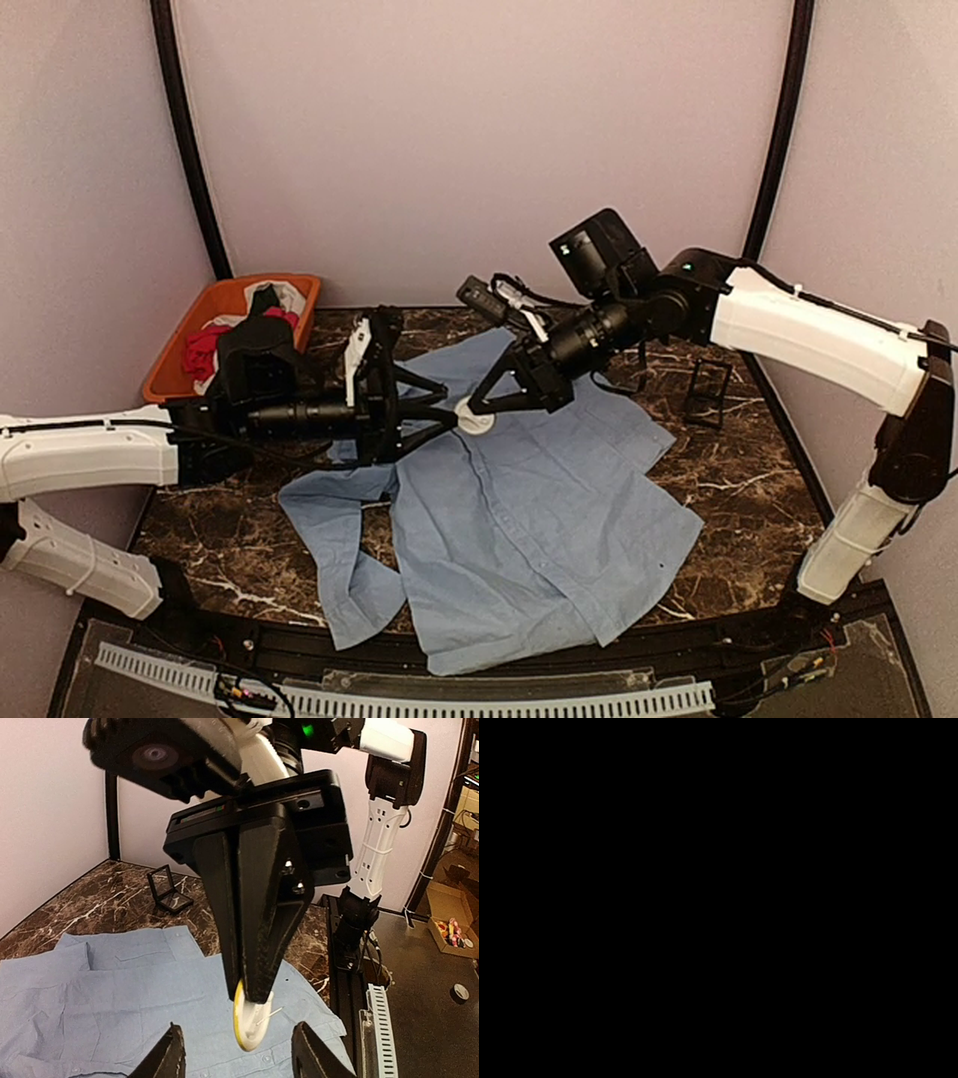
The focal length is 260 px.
What's the horizontal offset of the brooch at pixel (x=246, y=1024) from the tool tip in this view in mm? Digits only. Positive means right.
Answer:
3
What distance along the pointing axis separates the jaws from the brooch at pixel (x=246, y=1024) in mm? Digits only.
Answer:
10
